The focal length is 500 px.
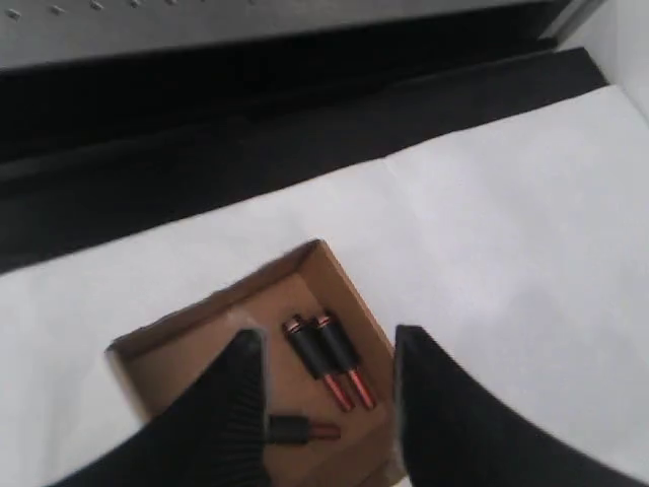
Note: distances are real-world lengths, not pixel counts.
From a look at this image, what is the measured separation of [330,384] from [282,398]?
0.033 metres

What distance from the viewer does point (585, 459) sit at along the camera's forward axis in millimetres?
66

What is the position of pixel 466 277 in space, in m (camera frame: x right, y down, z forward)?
(0.122, 0.048, 0.434)

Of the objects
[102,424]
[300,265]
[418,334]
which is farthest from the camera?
[300,265]

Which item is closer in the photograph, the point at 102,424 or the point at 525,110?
the point at 102,424

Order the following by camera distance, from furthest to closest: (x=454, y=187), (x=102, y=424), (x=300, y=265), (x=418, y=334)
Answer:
1. (x=454, y=187)
2. (x=300, y=265)
3. (x=102, y=424)
4. (x=418, y=334)

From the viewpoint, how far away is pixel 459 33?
1.738 ft

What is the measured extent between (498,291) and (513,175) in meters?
0.133

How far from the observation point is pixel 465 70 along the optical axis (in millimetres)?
552

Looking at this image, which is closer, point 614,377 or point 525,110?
point 614,377

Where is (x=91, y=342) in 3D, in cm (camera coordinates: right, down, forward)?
(-14.5, 7.5, 31.4)

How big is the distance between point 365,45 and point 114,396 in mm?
354

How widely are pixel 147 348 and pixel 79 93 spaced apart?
0.197 metres

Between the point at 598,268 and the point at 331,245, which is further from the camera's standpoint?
the point at 598,268

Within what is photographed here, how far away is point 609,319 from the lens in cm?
46.7

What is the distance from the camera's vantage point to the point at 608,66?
0.616 m

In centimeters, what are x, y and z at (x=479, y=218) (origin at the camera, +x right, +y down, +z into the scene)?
(14.3, -0.3, 46.6)

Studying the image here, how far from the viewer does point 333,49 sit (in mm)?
450

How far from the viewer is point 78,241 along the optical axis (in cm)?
33.8

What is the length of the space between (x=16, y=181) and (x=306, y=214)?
0.695 ft

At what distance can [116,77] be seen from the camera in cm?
37.6

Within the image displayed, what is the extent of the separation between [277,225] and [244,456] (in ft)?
0.999

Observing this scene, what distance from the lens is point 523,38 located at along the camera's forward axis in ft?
1.986
